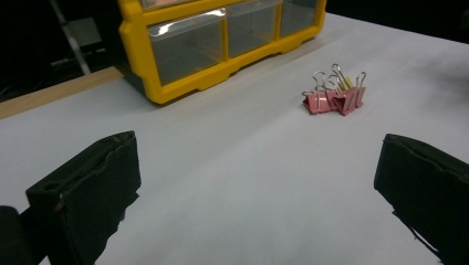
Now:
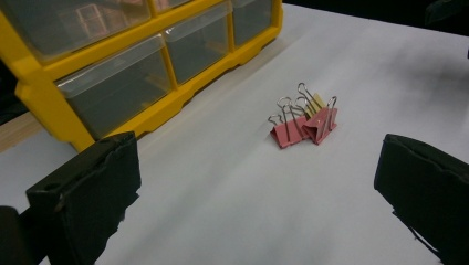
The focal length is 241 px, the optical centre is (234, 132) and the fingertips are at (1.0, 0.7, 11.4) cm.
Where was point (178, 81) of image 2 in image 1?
[229, 54]
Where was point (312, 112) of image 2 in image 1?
[342, 89]
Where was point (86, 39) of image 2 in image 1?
out of view
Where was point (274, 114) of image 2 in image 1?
[308, 90]
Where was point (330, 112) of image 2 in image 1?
[358, 89]
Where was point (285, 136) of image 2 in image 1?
[316, 104]
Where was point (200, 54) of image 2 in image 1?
[248, 40]
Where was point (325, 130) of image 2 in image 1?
[352, 106]
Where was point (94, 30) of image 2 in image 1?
out of view
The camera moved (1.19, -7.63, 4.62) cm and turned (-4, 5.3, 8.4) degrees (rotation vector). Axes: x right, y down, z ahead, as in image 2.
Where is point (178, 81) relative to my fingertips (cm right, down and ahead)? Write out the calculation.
Match in image 1: (229, 54)
Lens distortion: small
Corrected for the turn = (229, 54) rotated by (4, -5.3, -8.4) degrees = (193, 38)
Parallax in y = 38 - 81 = -43 px
Pixels from centre = 38 - 132 = -94 px
Depth = (focal length * move down - pixels from centre * move ahead) / parallax = (241 * (-7.63) - (-94) * 4.62) / (-43) = (-1838.83 - (-434.28)) / (-43) = -1404.55 / (-43) = 32.7 cm
Right of the camera ≈ -7.6 cm
Down from the camera ≈ -7.1 cm
Offset = (right, down, depth) - fingertips = (-7.6, -7.1, 32.7) - (1.0, 0.7, 11.4) = (-8.6, -7.8, 21.3) cm
Between the fingers? no
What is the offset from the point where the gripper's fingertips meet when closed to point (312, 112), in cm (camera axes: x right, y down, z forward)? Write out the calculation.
Match in image 1: (342, 89)
Lens distortion: small
Corrected for the turn = (342, 89) rotated by (4, -5.3, -8.4) degrees = (309, 60)
Parallax in y = 60 - 112 = -52 px
Pixels from centre = 60 - 132 = -72 px
Depth = (focal length * move down - pixels from centre * move ahead) / parallax = (241 * (-7.63) - (-72) * 4.62) / (-52) = (-1838.83 - (-332.64)) / (-52) = -1506.19 / (-52) = 29.0 cm
Right of the camera = (x - centre x) * depth / focal length = (312 - 234) * 29.0 / 241 = 9.4 cm
Down from the camera = (y - centre y) * depth / focal length = (112 - 132) * 29.0 / 241 = -2.4 cm
Offset = (right, down, depth) - fingertips = (9.4, -2.4, 29.0) - (1.0, 0.7, 11.4) = (8.4, -3.1, 17.6) cm
Between the fingers? no
